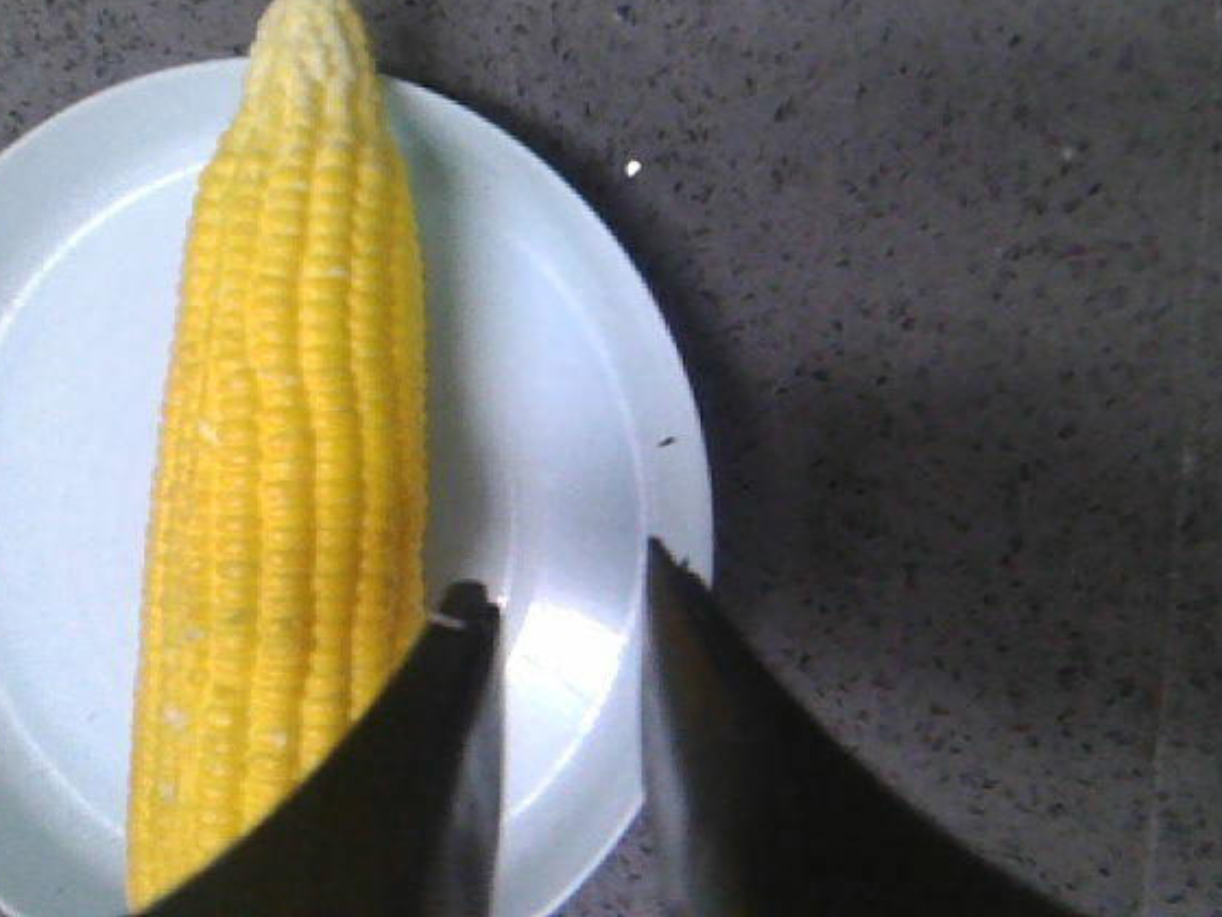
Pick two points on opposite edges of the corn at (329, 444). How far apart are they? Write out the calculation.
Actual size: about 4.5 cm
Edges: (162, 432), (423, 451)
Apparent size = sqrt((423 - 162)^2 + (451 - 432)^2) = 262 px
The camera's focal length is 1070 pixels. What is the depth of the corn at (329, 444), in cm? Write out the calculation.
Distance from the camera = focal length * actual size / apparent size = 1070 * 4.5 / 262 = 18.4 cm
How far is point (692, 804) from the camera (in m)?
0.09
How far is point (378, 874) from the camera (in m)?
0.07
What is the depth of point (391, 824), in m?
0.08
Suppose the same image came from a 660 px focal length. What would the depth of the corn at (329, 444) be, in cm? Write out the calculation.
Distance from the camera = focal length * actual size / apparent size = 660 * 4.5 / 262 = 11.3 cm
